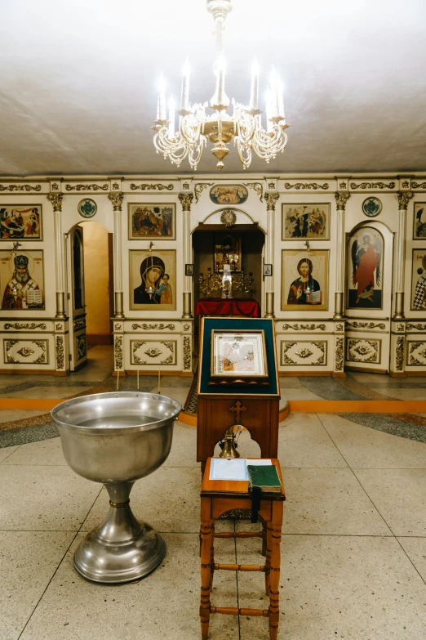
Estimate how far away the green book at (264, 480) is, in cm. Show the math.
Endpoints: (249, 480), (280, 480)
True size ≈ 16.3 cm
Size in the image = 280 − 249 = 31 px
Focal length ≈ 440 px
Depth = focal length × true size ÷ size in the image = 440 × 16.3 ÷ 31 = 231.4 cm
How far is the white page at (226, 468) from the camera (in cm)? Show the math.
Endpoints: (209, 470), (247, 470)
True size ≈ 21.3 cm
Size in the image = 247 − 209 = 38 px
Depth = focal length × true size ÷ size in the image = 440 × 21.3 ÷ 38 = 246.6 cm
